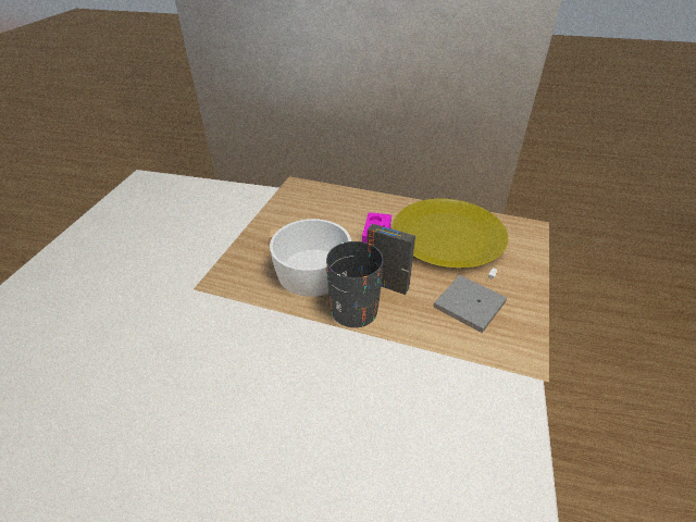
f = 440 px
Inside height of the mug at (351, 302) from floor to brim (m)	0.103
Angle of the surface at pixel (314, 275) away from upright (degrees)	2
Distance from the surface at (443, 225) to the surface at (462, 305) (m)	0.214
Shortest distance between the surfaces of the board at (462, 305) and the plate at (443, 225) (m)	0.012
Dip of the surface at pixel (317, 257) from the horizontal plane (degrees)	0
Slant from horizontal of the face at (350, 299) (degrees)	88
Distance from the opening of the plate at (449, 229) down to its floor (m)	0.013
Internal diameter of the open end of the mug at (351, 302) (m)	0.077
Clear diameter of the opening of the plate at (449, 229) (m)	0.204
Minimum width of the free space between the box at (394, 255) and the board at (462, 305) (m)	0.049
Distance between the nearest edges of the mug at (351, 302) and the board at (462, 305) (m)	0.087
